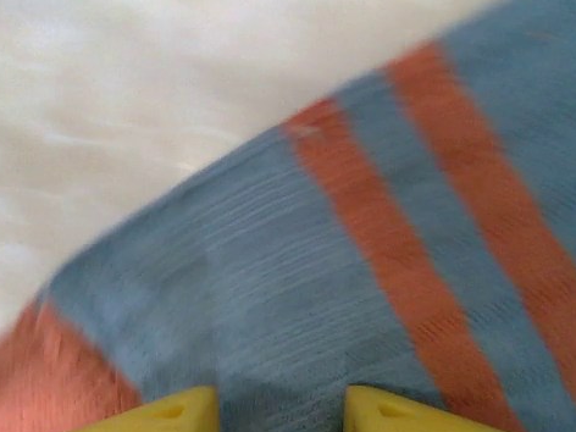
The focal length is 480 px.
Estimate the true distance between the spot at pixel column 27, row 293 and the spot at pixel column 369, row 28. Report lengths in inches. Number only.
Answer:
3.9
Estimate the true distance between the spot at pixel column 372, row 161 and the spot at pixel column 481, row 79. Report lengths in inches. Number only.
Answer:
1.0
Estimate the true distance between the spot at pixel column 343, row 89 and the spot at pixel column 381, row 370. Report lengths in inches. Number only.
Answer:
2.1
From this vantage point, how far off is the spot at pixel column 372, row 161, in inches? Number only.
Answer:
3.6
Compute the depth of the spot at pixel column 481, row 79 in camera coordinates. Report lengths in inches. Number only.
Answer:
3.5
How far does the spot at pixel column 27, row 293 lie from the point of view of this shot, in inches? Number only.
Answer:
4.5
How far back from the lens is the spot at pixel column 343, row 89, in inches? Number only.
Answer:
3.7
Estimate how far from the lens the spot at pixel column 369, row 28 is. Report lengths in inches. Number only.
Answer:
3.7
